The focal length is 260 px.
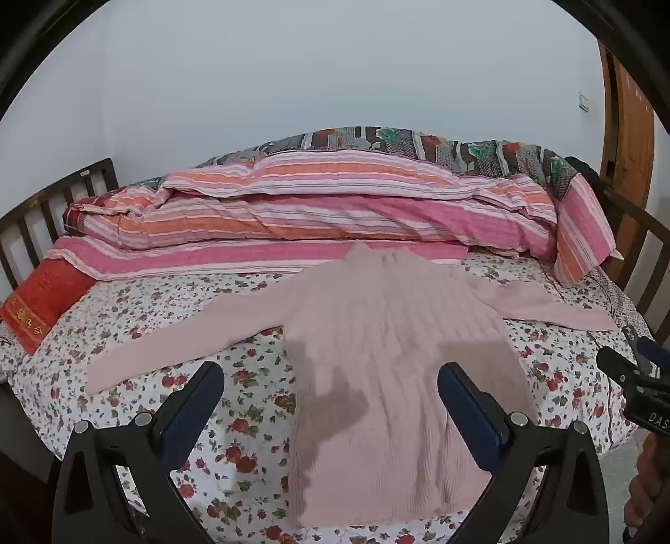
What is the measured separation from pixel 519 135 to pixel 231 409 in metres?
1.025

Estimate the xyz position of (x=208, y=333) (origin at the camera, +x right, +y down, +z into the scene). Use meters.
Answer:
(-0.196, 0.068, 0.376)

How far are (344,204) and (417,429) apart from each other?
0.454 metres

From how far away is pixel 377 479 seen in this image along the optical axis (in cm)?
21.2

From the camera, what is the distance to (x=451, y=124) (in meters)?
0.587

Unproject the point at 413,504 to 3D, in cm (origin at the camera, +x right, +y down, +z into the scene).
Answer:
(8.3, 21.4, 18.1)

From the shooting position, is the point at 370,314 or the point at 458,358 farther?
the point at 370,314

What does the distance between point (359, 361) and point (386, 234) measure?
0.340m

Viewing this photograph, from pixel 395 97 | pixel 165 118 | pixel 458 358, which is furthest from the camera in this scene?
pixel 165 118

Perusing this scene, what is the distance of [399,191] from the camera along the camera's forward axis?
1.703 feet

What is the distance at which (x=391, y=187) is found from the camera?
1.699 feet

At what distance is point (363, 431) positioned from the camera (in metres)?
0.257

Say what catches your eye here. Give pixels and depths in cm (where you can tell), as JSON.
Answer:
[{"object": "bed", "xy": [138, 327], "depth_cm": 38.5}, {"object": "pink ribbed sweater", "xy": [390, 352], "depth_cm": 35.0}, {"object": "red cushion", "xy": [42, 301]}, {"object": "floral quilt", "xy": [419, 144], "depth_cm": 59.4}]

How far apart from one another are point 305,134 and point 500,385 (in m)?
0.730

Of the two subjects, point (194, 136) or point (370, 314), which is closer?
point (370, 314)

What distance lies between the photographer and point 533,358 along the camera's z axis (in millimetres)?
305

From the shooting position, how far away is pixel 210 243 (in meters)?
0.607

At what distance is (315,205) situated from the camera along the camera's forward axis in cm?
54.2
